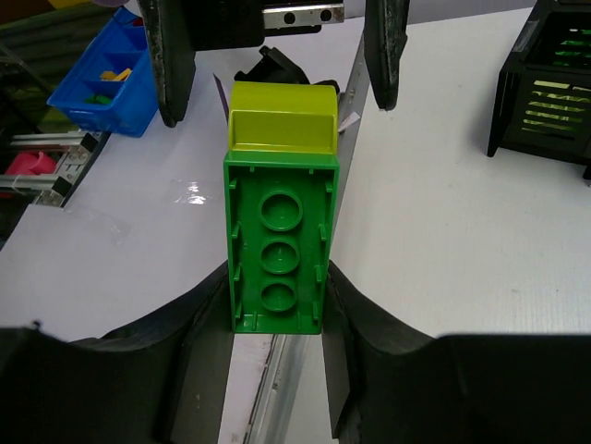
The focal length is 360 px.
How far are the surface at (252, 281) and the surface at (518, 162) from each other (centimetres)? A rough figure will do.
About 43 cm.
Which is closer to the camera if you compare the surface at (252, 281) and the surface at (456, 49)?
The surface at (252, 281).
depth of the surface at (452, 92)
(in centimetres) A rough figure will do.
About 51 cm.
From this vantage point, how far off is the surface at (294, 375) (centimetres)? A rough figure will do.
About 40 cm.
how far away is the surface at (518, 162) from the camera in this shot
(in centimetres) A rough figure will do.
About 43 cm.
